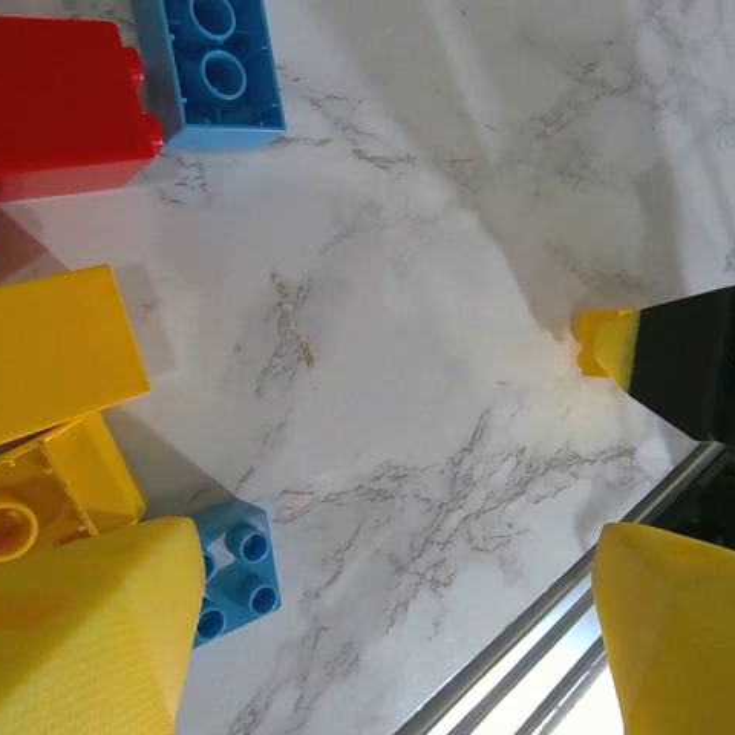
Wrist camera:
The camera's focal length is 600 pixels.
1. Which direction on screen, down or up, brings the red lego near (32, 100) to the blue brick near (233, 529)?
down
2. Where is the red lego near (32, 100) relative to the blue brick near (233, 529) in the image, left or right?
left
